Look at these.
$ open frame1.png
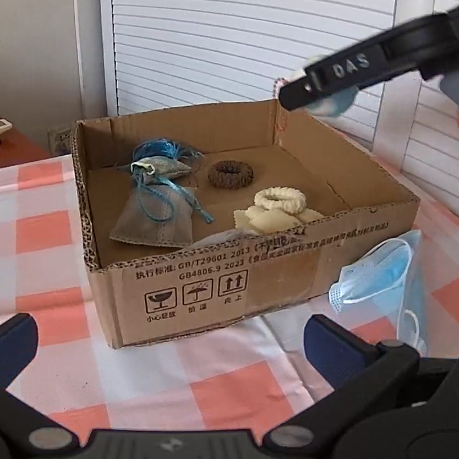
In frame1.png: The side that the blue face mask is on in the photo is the right.
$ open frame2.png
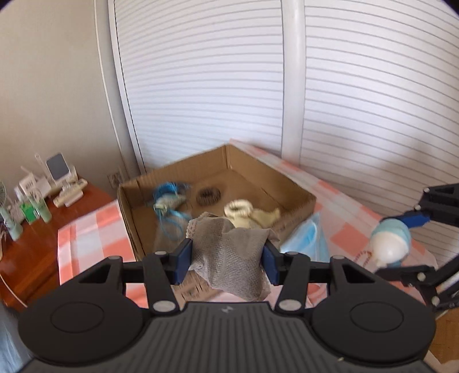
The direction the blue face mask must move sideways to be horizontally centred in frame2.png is left.
